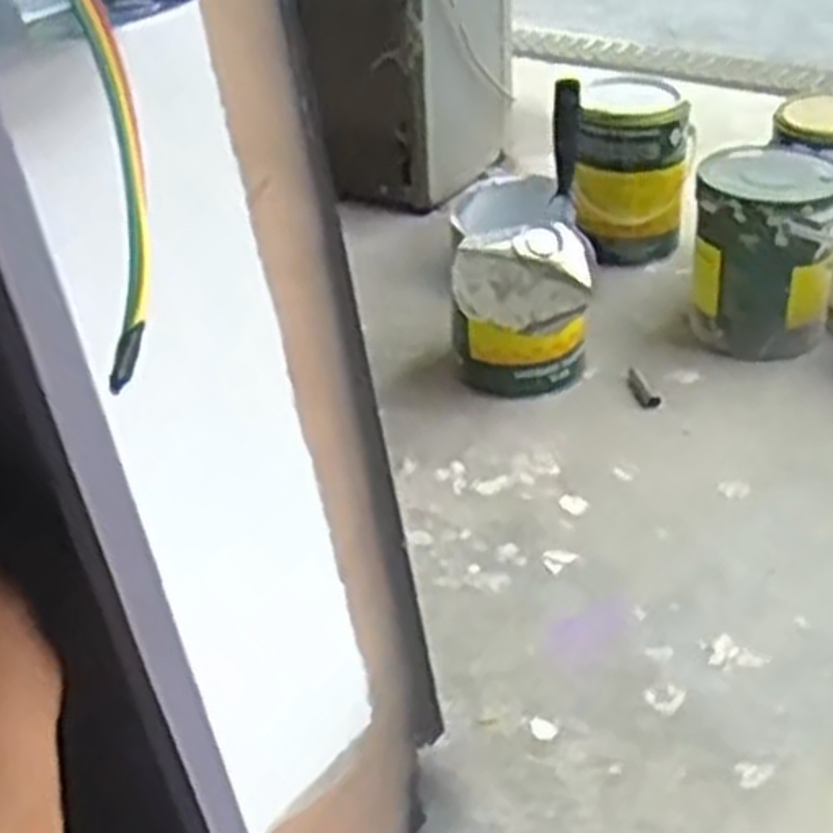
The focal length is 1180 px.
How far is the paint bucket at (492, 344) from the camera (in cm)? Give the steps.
Opposite edges: (503, 177), (525, 397)
Actual size ~ 24.4 cm
Size in the image = sqrt((525 - 503)**2 + (397 - 177)**2) = 221 px
Depth = focal length * actual size / size in the image = 1180 * 24.4 / 221 = 130.3 cm
